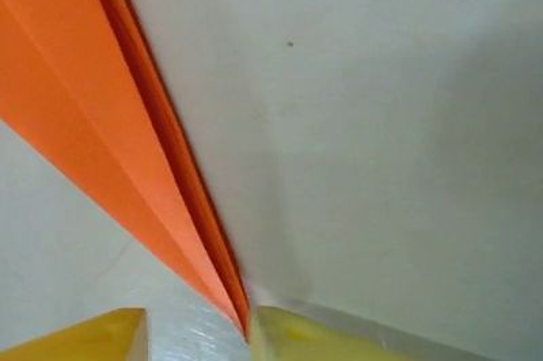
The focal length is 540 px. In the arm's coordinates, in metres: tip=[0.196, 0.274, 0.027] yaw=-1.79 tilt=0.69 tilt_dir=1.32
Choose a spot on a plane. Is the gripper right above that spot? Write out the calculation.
Plane: at (18, 23)
Where the gripper would land: (255, 284)
Error right in the image ~ -0.067 m
Error up in the image ~ 0.042 m
Image right, in the arm's axes = (cos(yaw), sin(yaw)) = (cos(-1.79), sin(-1.79)) = (-0.217, -0.976)
Image up, in the arm's axes = (-sin(yaw), cos(yaw)) = (0.976, -0.217)
Move = error right * image right + error up * image up = -0.067 * (-0.217, -0.976) + 0.042 * (0.976, -0.217) = (0.056, 0.056) m
New position = tip + move = (0.196, 0.274) + (0.056, 0.056) = (0.252, 0.330) m
Distance to move = sqrt(0.056**2 + 0.056**2) = 0.079 m
Lined up (within 0.02 m)? 0.079 >= 0.02, so no
